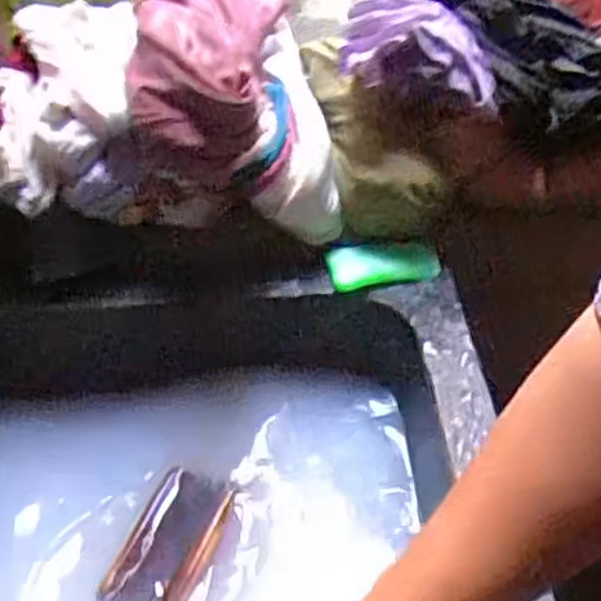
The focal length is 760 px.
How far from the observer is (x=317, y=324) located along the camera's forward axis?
604 millimetres

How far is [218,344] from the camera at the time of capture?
61.6 cm

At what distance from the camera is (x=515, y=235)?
2.101 ft

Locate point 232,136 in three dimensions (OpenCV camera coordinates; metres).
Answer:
(-0.047, -0.115, 0.529)

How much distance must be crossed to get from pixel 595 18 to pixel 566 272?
2081mm

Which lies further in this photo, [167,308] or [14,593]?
[167,308]

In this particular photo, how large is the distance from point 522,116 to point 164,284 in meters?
0.309

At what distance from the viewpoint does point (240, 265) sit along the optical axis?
63.0cm

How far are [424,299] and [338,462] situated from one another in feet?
0.469

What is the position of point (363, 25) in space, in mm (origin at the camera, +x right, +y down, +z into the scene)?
(56, -245, 676)

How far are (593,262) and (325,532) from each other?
0.327 meters

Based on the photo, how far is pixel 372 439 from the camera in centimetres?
58.8

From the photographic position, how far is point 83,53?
0.584 m

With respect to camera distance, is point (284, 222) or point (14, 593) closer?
point (14, 593)

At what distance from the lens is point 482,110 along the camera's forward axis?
581 mm

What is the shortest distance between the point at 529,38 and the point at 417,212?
0.164 m

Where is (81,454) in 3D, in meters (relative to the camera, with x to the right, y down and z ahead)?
(-0.171, 0.120, 0.590)

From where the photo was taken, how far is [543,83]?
1.939 ft

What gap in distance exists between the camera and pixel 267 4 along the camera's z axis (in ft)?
2.169

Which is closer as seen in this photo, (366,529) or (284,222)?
(366,529)

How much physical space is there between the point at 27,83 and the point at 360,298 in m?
0.309
